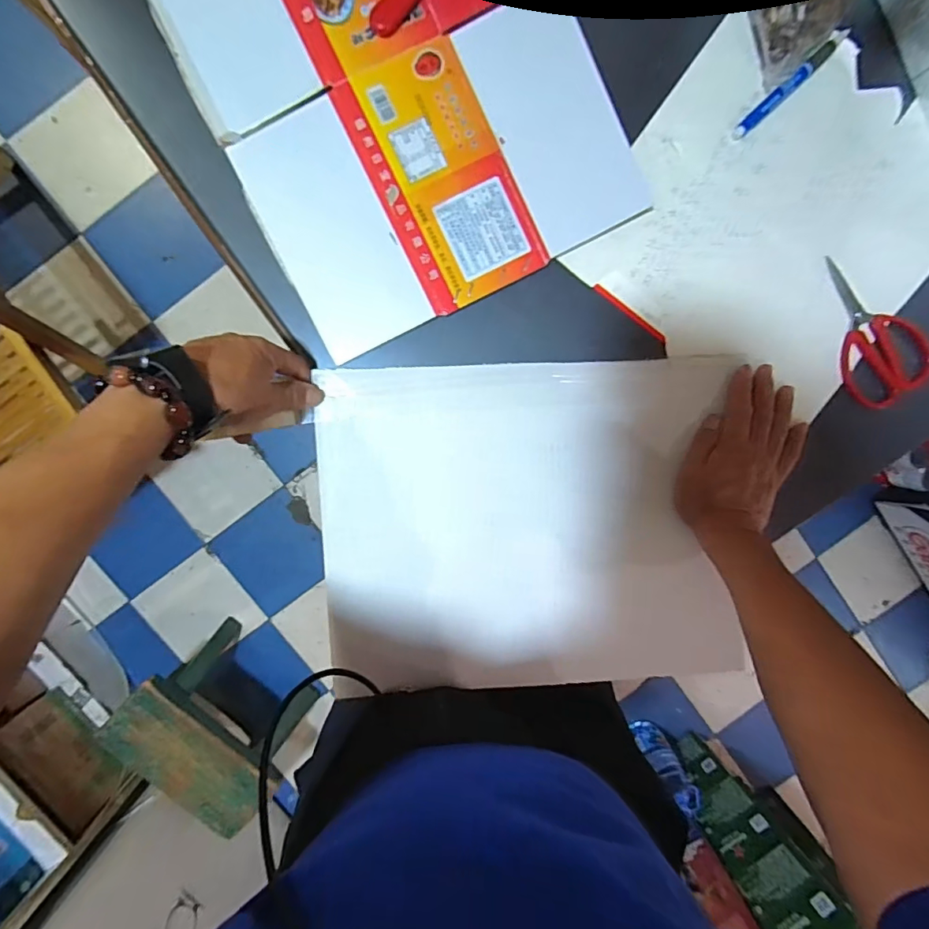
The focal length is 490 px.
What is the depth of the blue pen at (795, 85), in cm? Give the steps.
Opposite edges: (734, 137), (847, 32)
True span parallel to the image plane: about 13.8 cm
Span in pixels = sqrt((847 - 734)^2 + (137 - 32)^2) = 154 px
Distance = focal length * true span / span in pixels = 490 * 13.8 / 154 = 43.9 cm
